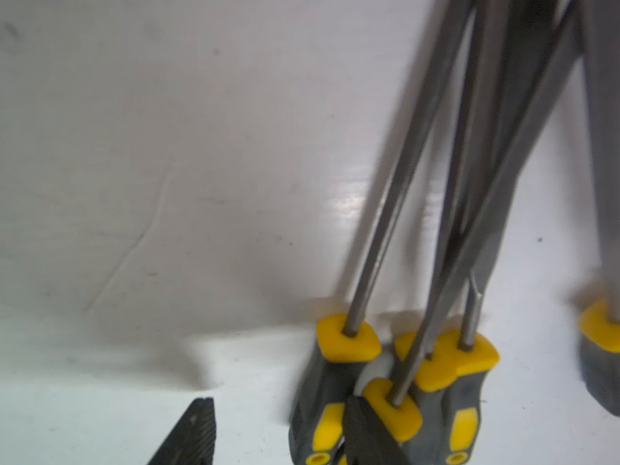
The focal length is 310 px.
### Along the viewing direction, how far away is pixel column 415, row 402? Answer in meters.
0.094 m.

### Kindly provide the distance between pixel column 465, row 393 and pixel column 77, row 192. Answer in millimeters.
116 mm.

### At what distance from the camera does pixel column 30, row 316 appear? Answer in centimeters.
7.2 cm.

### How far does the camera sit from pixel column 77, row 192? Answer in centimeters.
5.9 cm.

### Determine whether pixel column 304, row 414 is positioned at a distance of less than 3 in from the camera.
No.

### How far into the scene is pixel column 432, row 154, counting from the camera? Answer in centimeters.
6.9 cm.

